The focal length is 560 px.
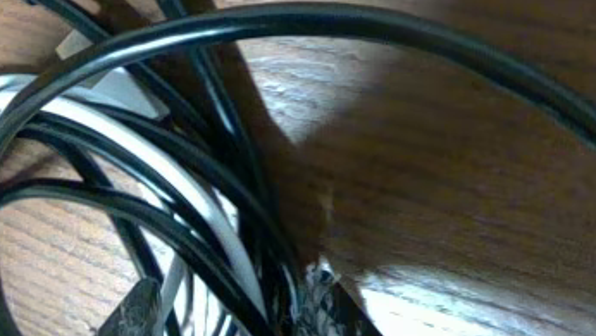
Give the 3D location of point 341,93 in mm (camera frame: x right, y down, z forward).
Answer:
(7, -13, 99)

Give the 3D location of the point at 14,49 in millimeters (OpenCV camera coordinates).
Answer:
(-64, -27, 118)

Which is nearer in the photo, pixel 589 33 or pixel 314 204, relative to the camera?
pixel 589 33

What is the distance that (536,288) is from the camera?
0.323ft

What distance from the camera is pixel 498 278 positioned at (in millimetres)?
100

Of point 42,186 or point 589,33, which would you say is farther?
point 42,186

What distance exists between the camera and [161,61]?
10.3 centimetres

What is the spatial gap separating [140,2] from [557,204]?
8.1 centimetres

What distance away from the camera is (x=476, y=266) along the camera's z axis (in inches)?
3.95

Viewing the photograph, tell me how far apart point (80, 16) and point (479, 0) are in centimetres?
7.2

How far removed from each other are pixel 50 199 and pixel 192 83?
0.165 feet

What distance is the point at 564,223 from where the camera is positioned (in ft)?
0.310

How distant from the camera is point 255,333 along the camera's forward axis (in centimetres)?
9.6

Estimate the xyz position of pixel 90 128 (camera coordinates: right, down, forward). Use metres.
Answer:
(-0.039, -0.007, 0.099)

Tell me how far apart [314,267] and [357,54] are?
0.041 meters

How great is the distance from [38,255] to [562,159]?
114 mm

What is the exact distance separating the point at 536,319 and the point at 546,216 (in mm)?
18

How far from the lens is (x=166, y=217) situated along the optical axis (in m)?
0.101

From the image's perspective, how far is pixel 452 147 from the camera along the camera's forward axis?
0.315 ft

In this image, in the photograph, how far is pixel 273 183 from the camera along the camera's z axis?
0.106 metres
